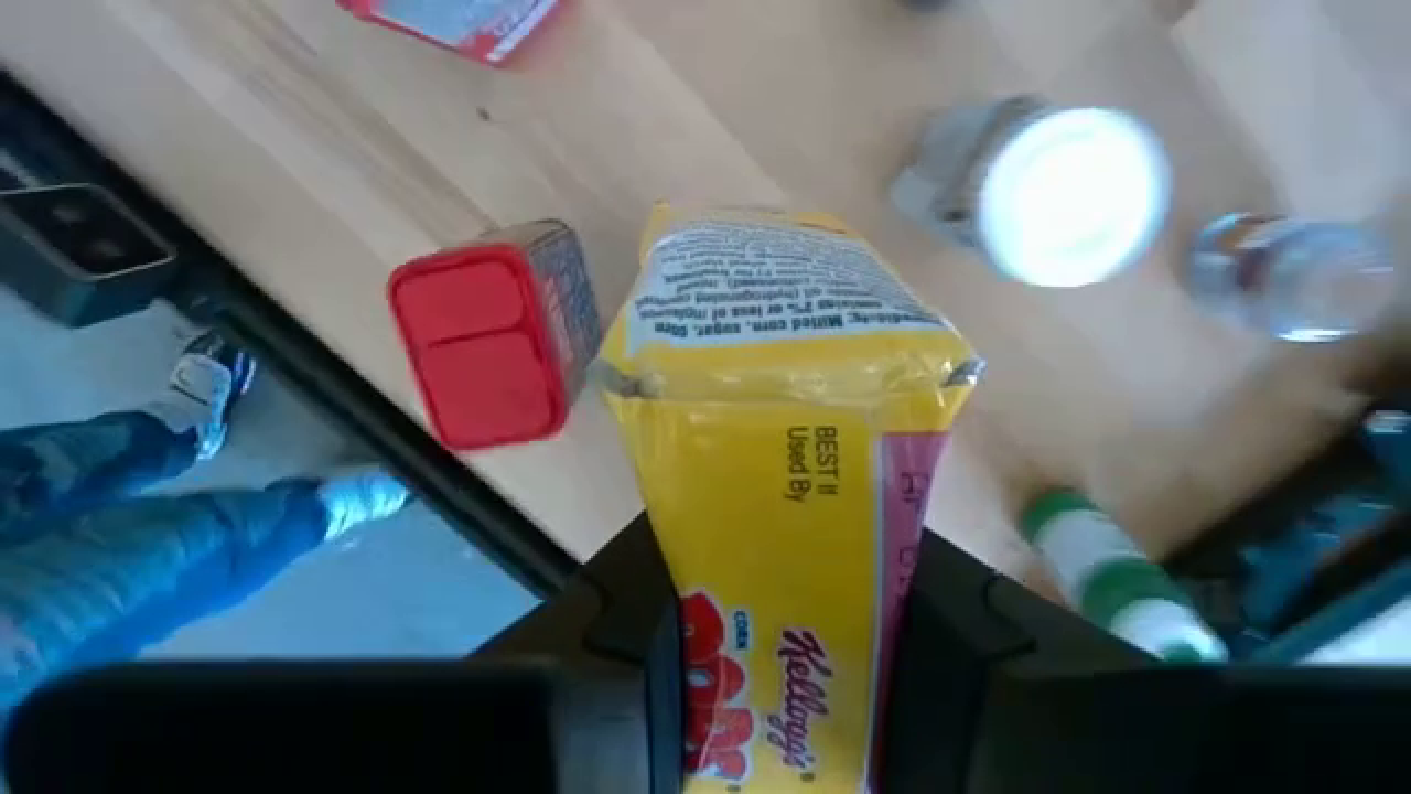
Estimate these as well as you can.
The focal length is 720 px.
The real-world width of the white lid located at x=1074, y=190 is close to 5 centimetres.
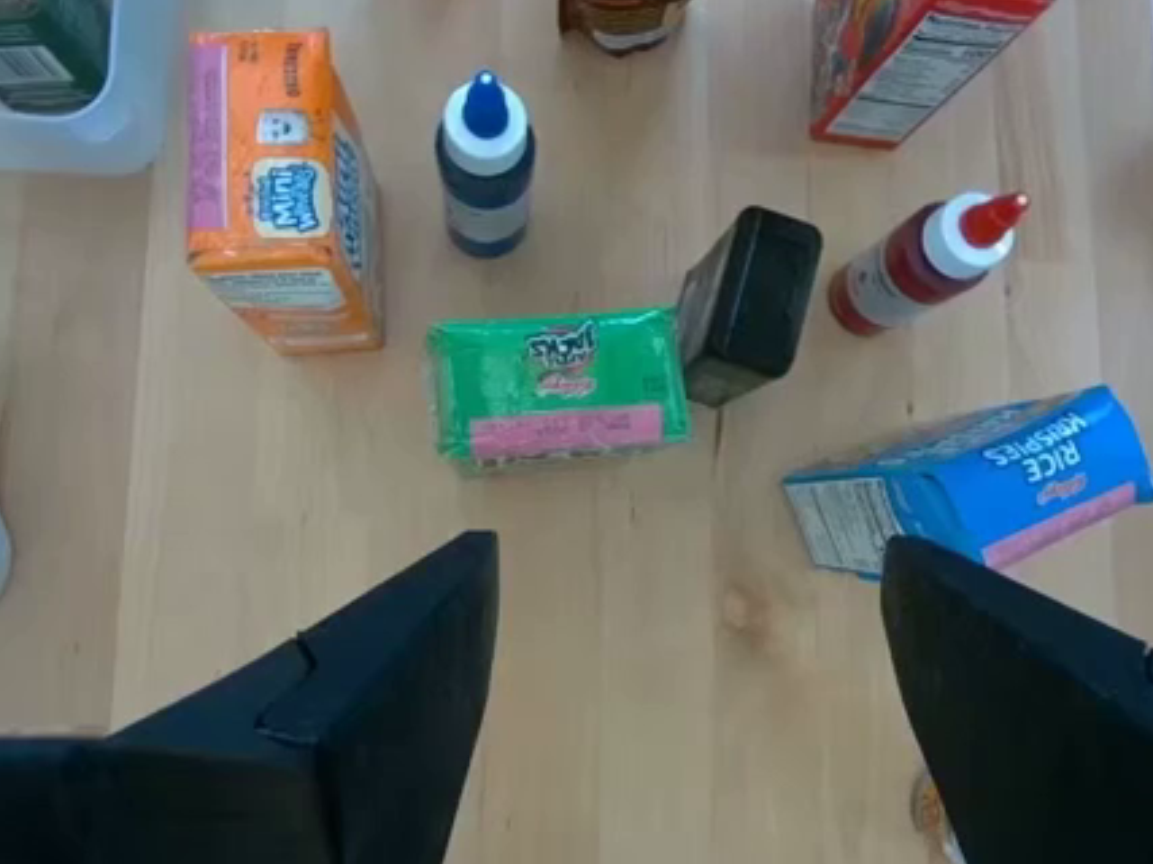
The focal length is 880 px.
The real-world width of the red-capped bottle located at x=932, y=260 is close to 3 centimetres.
